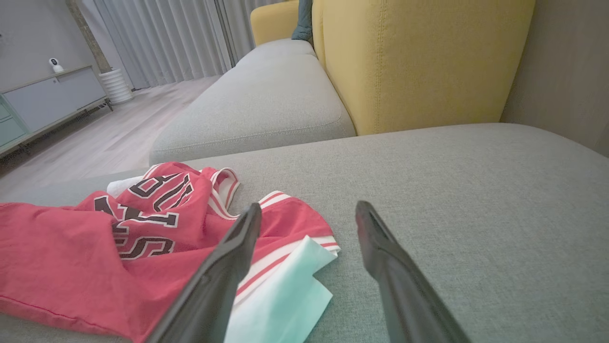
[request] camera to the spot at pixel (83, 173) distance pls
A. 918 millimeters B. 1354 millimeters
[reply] B
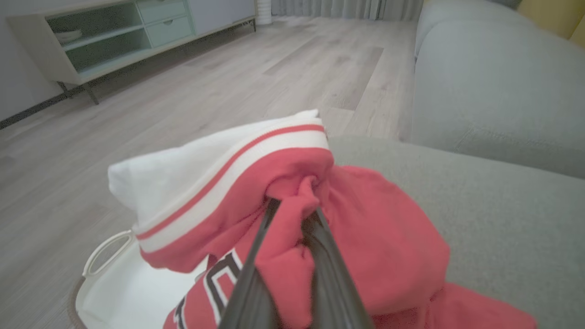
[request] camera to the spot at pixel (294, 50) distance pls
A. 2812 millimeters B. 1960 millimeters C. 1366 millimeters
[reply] B
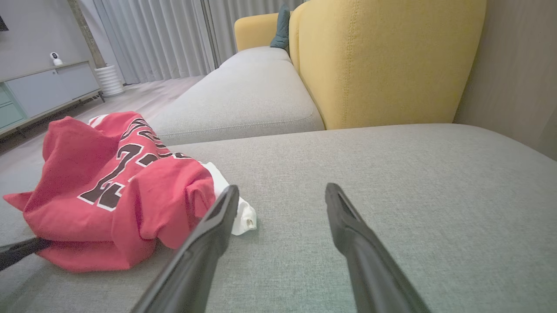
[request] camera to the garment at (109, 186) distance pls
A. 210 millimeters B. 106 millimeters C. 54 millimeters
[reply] A
